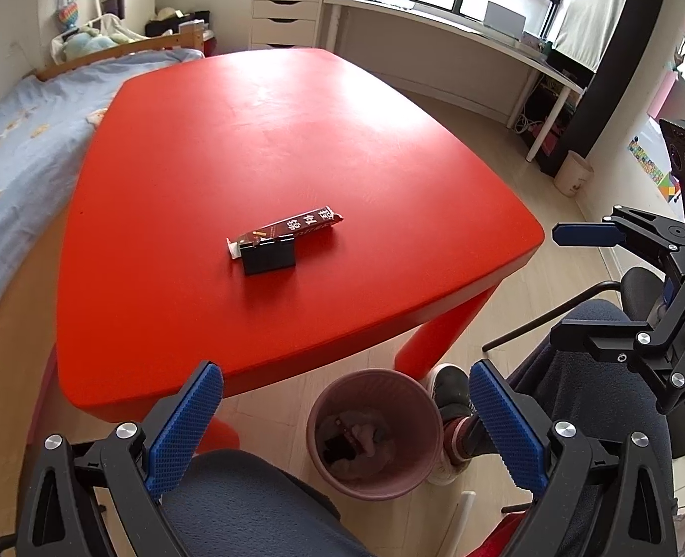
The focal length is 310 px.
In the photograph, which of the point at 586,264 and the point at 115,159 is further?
the point at 586,264

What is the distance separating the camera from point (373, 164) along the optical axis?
1.077ft

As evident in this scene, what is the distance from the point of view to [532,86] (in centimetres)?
146.5

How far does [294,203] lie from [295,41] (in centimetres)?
140.7

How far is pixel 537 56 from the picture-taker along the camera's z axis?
1.29 metres

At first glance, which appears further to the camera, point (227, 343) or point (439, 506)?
point (439, 506)

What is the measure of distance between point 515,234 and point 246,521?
362mm

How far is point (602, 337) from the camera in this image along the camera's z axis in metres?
0.10

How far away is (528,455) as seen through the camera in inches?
2.42

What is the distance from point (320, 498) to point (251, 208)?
0.902 feet

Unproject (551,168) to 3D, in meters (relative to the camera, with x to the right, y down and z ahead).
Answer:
(1.234, -0.653, 1.422)

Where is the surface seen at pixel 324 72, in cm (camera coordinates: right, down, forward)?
(-3.7, -40.7, 50.8)

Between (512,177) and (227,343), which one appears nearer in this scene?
(227,343)

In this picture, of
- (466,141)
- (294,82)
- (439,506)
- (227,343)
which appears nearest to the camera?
(227,343)

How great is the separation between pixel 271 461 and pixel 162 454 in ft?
1.88

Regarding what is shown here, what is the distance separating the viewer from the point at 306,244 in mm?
246

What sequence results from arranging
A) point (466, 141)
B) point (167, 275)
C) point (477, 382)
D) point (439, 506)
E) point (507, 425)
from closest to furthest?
point (507, 425), point (477, 382), point (167, 275), point (439, 506), point (466, 141)

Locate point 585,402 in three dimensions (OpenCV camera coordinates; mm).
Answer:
(224, 114, 199)

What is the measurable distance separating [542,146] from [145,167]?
197.3cm

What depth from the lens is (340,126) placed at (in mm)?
373

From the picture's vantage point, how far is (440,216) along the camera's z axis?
292 mm

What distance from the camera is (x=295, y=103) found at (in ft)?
1.32

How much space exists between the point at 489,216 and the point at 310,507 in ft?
1.09
